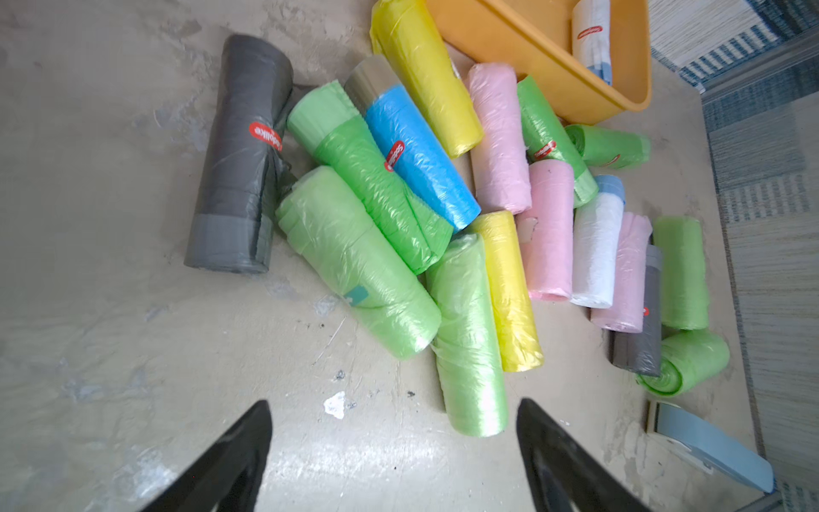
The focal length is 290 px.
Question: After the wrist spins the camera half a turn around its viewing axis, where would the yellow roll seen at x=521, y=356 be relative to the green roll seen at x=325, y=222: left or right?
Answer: Left.

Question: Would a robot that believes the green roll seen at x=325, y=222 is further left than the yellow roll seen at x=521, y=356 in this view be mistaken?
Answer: No.

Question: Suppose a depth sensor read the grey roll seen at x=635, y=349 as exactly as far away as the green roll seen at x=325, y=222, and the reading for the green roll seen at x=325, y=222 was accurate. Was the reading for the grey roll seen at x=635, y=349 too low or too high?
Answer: Too low.

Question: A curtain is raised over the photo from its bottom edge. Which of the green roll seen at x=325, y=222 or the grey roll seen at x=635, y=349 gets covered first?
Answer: The grey roll.

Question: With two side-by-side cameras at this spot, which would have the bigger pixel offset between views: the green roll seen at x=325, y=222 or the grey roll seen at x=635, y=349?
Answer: The green roll.

